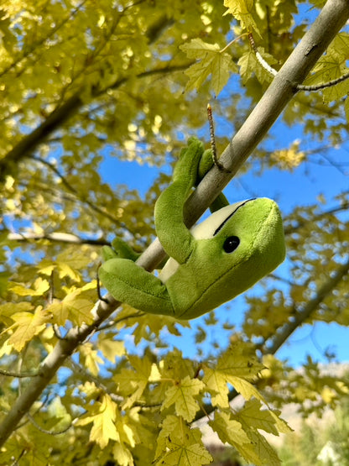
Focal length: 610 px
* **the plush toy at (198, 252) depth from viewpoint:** 41.8 cm
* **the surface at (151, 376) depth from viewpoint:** 54.5 cm
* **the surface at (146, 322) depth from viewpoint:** 60.5 cm
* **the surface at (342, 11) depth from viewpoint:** 39.3 cm
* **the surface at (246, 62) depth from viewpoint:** 46.3 cm
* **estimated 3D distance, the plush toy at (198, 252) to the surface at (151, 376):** 17.5 cm
